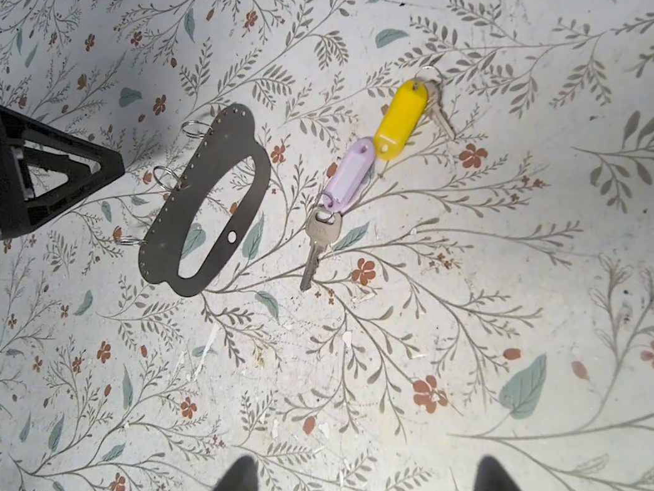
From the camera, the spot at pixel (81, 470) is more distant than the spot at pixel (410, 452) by 136 mm.
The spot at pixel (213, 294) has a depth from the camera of 319 mm.
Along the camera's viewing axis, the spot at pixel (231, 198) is 324 mm out.
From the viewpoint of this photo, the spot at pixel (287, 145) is 304 mm away.
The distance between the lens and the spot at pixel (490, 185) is 226 mm.
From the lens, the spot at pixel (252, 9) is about 342 mm away.
